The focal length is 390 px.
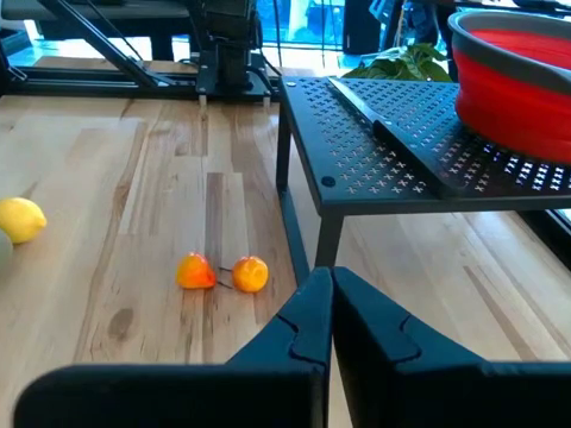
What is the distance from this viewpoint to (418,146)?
0.942 ft

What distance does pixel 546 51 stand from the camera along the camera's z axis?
38.0cm

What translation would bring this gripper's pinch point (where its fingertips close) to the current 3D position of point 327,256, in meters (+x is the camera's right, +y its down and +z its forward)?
(0.016, 0.012, 0.168)

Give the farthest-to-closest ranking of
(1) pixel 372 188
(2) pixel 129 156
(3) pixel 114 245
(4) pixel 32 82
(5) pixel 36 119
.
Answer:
(4) pixel 32 82 → (5) pixel 36 119 → (2) pixel 129 156 → (3) pixel 114 245 → (1) pixel 372 188

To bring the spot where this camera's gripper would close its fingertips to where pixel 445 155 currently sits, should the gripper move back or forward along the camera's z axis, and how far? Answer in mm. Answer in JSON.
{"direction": "forward", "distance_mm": 194}

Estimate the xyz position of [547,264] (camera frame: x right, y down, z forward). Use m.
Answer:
(0.291, 0.056, 0.414)

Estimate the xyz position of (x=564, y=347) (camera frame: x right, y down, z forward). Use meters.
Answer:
(0.249, 0.119, 0.332)

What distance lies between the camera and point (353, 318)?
76mm

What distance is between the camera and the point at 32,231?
14.49 inches

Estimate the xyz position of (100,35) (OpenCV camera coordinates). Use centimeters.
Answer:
(-27.9, -27.1, 58.9)

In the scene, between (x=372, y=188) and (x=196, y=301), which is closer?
(x=372, y=188)

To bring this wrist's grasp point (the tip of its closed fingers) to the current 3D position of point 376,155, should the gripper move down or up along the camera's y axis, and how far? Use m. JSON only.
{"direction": "up", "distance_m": 0.064}

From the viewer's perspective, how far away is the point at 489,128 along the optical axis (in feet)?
1.012

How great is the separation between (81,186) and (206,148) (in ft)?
0.546

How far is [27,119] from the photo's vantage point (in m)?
0.563

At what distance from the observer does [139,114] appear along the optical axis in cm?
60.2

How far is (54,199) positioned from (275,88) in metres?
0.398

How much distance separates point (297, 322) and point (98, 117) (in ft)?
1.997

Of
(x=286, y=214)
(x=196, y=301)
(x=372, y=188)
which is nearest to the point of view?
(x=372, y=188)

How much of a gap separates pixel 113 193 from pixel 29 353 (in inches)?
7.99

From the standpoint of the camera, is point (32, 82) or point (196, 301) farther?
point (32, 82)

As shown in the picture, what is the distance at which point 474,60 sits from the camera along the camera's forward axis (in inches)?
11.30

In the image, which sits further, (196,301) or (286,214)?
(286,214)

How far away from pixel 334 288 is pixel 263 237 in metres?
0.327

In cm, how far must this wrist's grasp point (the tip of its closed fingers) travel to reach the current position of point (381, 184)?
16.9

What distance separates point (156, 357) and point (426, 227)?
317 millimetres

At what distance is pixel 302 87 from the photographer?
1.282 ft
